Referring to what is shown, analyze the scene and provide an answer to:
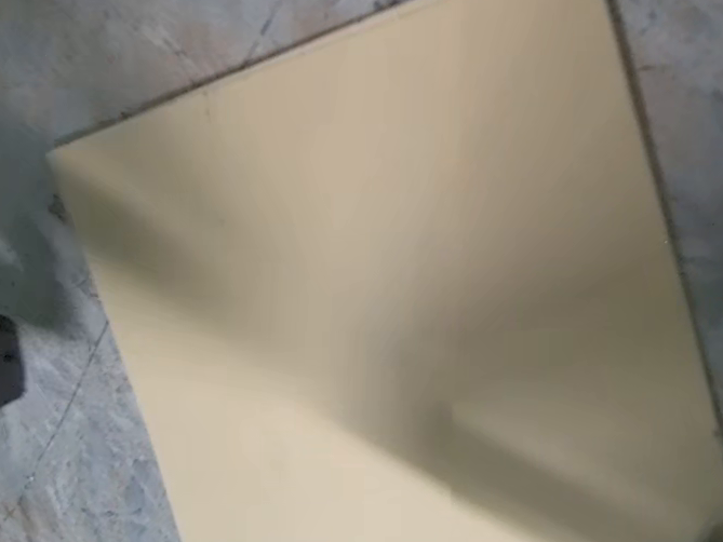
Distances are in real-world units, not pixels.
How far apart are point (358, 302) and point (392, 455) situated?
24 mm

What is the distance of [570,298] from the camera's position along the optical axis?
0.305ft

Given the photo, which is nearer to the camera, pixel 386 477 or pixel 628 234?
pixel 628 234

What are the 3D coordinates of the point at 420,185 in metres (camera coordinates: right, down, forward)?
(0.009, -0.011, 0.099)

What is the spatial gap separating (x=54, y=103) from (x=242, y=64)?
0.043 m

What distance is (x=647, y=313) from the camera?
0.088 m

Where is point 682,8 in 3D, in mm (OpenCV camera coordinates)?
(36, -27, 74)

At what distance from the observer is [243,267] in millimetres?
121

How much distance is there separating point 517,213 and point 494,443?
33mm

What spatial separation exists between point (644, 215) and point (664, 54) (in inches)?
0.71

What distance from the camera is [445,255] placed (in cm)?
10.1

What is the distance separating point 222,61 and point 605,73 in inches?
2.27

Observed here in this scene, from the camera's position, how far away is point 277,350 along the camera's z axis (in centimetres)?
12.3

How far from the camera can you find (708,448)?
90 millimetres

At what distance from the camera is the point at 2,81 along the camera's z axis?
13.8 cm

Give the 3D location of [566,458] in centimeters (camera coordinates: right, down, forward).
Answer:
(2.9, 2.4, 10.1)

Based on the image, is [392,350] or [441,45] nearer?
[441,45]

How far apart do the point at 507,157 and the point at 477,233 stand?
1.1cm

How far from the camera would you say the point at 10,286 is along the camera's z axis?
15.6 cm

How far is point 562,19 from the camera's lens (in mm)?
81
